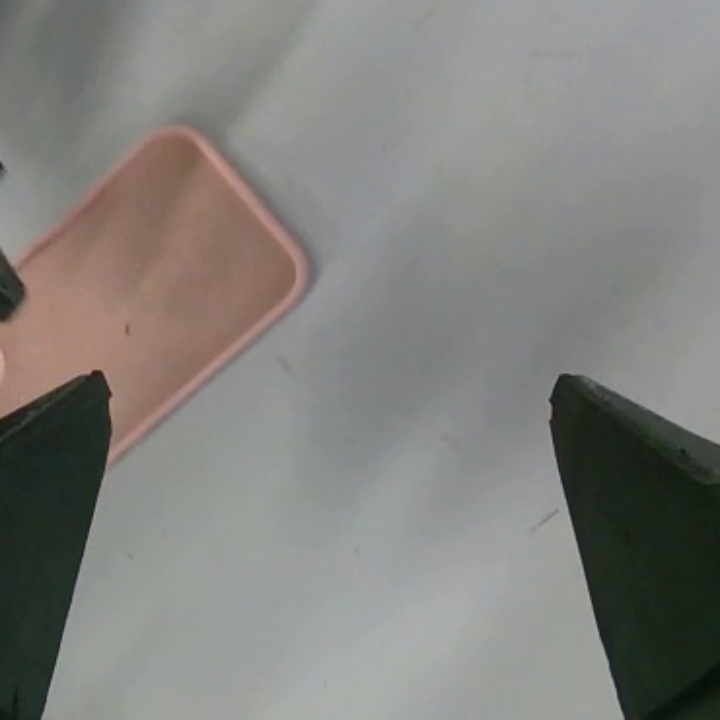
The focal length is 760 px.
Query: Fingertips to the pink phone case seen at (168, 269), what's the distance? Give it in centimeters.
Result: 13.5
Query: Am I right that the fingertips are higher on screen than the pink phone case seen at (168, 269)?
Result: no
